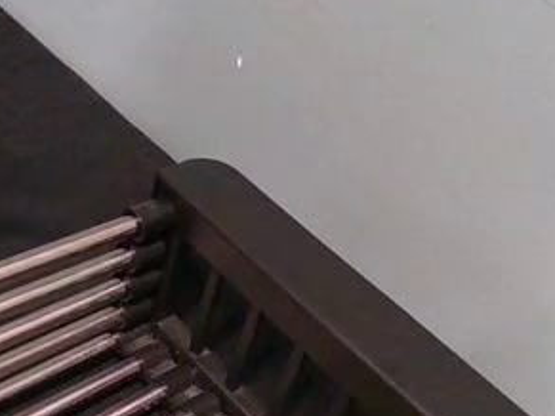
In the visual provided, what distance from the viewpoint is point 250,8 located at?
395 mm

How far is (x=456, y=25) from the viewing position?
314 mm

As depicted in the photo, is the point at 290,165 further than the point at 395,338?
Yes

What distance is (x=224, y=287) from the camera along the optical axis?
28.9cm

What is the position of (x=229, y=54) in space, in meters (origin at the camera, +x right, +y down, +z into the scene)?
(-0.025, -0.082, 0.415)

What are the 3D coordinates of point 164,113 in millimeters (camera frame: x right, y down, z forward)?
(-69, -57, 468)

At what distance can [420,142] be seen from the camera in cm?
34.1

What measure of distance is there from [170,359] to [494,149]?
16.2 cm

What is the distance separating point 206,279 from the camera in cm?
29.8

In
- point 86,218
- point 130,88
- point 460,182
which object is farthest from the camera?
point 130,88

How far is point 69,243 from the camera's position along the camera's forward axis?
0.264m

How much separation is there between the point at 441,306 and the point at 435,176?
63 mm

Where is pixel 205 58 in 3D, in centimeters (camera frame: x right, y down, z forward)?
(-4.0, -8.3, 43.0)

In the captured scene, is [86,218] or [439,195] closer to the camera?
[439,195]

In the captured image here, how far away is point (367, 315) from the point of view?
25.4 centimetres

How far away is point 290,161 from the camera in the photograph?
0.402m

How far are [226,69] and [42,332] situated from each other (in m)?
0.193

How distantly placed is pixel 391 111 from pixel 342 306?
12.4cm

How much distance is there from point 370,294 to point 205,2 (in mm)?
222

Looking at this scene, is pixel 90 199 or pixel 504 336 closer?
pixel 504 336

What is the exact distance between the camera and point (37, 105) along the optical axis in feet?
1.555

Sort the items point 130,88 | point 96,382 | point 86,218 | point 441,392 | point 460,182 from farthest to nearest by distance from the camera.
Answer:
point 130,88
point 86,218
point 460,182
point 96,382
point 441,392

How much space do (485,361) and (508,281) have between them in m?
0.044
